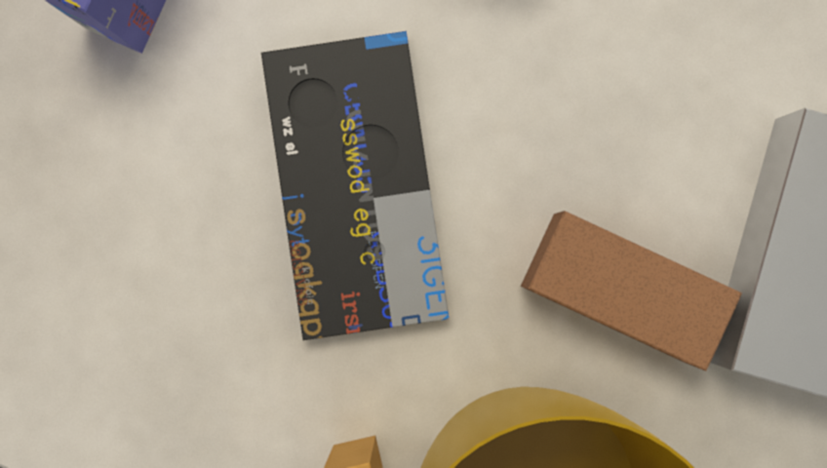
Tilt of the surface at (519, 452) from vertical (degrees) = 90°
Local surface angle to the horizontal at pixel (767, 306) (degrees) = 0°
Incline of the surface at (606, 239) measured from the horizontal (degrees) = 0°
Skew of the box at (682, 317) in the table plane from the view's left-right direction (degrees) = 25°
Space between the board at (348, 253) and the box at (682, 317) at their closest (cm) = 3.7 centimeters
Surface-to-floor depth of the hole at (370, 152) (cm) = 0.3 centimeters
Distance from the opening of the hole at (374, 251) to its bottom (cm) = 0.3 centimeters
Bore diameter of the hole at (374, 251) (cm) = 1.0 centimeters
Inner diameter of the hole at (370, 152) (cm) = 2.7 centimeters
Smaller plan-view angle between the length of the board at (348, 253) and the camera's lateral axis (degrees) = 82°
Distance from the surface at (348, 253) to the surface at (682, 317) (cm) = 15.9 centimeters
